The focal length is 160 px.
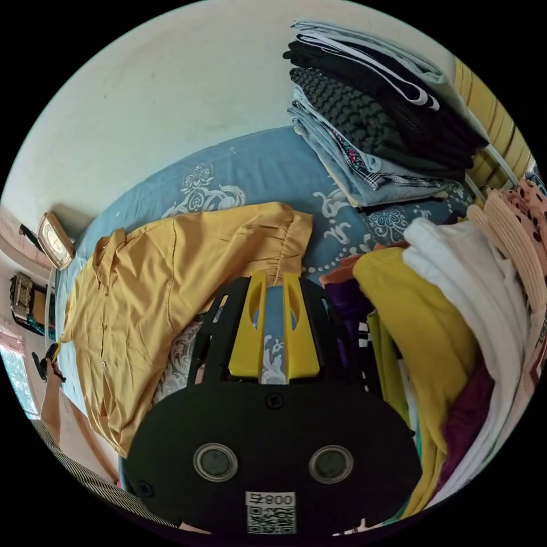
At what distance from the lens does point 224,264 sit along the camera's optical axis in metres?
0.279

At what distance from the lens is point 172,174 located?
0.459m

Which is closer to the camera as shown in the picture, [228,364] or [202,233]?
[228,364]

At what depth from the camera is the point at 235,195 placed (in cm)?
36.8

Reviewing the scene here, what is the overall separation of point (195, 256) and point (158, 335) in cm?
18.5

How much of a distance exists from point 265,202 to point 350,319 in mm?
303

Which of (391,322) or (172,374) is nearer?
(391,322)

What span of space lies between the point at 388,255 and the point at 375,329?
78mm

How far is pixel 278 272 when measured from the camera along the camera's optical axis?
0.874 feet

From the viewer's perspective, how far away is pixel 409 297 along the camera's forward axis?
99 mm

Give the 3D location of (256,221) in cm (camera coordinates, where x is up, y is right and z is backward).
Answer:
(10.4, -3.7, -29.2)

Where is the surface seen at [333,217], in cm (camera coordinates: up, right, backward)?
(12.5, 12.1, -31.0)

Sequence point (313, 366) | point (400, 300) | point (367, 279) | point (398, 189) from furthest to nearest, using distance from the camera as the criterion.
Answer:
1. point (398, 189)
2. point (367, 279)
3. point (400, 300)
4. point (313, 366)

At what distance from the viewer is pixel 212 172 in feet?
1.365

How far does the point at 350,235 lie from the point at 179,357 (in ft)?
1.399

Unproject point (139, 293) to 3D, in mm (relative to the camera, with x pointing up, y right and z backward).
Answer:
(-43, -350, -318)

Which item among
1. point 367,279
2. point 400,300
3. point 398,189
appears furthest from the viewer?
point 398,189

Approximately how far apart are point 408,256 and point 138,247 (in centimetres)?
57.3

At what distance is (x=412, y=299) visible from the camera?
0.314ft

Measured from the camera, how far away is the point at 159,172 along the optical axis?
484mm

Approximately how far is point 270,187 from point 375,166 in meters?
0.246

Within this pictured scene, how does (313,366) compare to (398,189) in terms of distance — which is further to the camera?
(398,189)

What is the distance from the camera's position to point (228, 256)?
0.280 m
